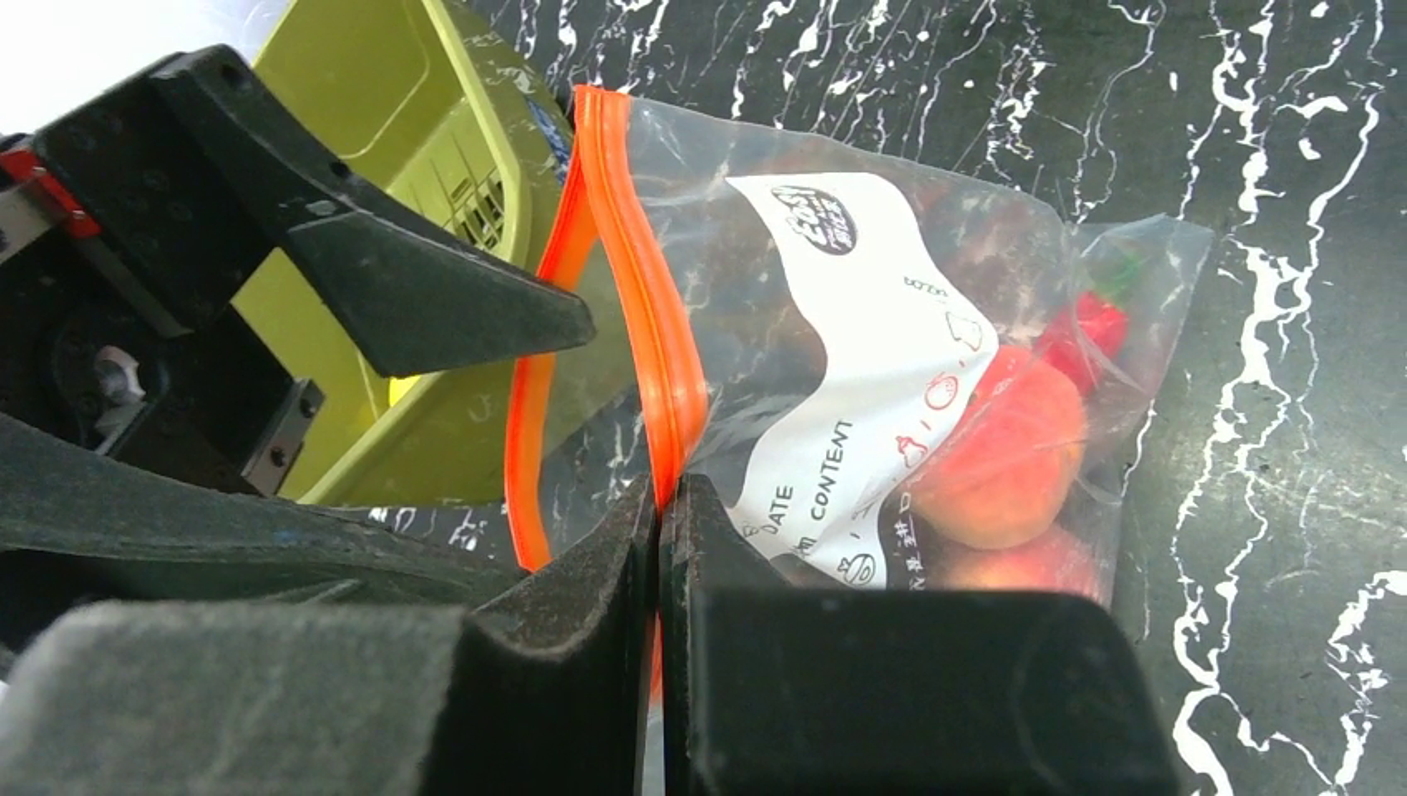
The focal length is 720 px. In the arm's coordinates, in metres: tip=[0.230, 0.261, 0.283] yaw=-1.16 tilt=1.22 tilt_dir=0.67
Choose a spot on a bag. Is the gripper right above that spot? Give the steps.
Bag: pixel (881, 349)
Spot straight below the gripper: (978, 548)
Gap right in the picture ≈ 0.035 m (measured in the arm's xy plane; from this camera angle, the point appears left of the landing spot)
Gap up in the picture ≈ 0.034 m
Picture right, in the arm's axes = (cos(yaw), sin(yaw)) = (cos(-1.16), sin(-1.16)) = (0.399, -0.917)
Picture up, in the arm's axes = (-sin(yaw), cos(yaw)) = (0.917, 0.399)
Move = gap right * picture right + gap up * picture up = 0.035 * (0.399, -0.917) + 0.034 * (0.917, 0.399) = (0.045, -0.019) m
New position = tip + move = (0.230, 0.261) + (0.045, -0.019) = (0.275, 0.242) m
Length of the move = sqrt(0.045^2 + (-0.019)^2) = 0.049 m
Lined up (within 0.02 m)? 0.049 >= 0.02, so no
